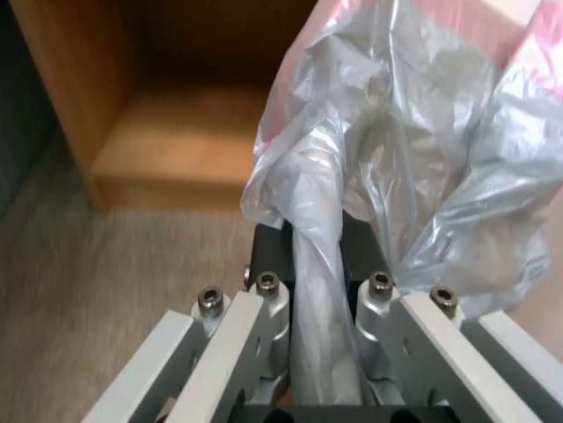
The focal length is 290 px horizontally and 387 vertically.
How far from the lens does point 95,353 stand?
34.3 cm

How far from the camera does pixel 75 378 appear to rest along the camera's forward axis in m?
0.326

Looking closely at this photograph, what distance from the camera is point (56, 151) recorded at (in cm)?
49.4

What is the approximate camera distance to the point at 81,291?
1.253 feet

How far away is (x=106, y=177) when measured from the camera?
0.412 m

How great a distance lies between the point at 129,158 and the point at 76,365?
215 millimetres

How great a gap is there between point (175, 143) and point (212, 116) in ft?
0.257

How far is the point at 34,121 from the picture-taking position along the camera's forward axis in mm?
453

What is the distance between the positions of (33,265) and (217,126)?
0.302 metres

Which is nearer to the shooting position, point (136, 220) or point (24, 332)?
point (24, 332)

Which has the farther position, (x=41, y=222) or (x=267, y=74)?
(x=267, y=74)

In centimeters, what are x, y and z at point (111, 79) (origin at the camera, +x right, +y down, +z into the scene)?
(-26.7, -15.4, 44.5)

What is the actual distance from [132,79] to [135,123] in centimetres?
8.3

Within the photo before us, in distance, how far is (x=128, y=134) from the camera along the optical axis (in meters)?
0.450

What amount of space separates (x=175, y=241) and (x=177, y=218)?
0.030 metres

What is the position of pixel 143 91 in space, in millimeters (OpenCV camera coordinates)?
(-249, -159, 513)

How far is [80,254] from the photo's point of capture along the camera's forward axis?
409 mm

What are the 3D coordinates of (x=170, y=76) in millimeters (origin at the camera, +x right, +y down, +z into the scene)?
(-215, -193, 549)

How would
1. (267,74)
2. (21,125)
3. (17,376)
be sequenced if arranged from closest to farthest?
(17,376) < (21,125) < (267,74)

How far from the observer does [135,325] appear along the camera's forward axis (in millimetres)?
366

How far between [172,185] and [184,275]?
0.101m

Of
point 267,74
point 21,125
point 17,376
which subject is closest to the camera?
point 17,376

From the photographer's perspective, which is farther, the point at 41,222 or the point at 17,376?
the point at 41,222
